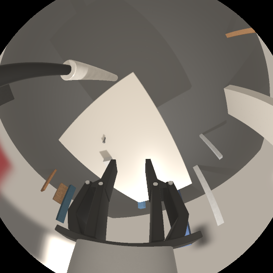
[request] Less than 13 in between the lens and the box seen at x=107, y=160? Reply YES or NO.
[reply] NO
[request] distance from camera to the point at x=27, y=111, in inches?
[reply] It's roughly 46.6 in from the lens.
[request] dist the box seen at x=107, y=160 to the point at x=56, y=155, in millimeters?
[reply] Roughly 2217 mm.
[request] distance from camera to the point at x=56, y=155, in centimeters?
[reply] It's about 178.1 cm away.
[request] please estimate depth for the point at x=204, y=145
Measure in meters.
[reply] 1.645 m or so.
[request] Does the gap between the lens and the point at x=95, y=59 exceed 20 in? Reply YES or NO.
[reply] YES
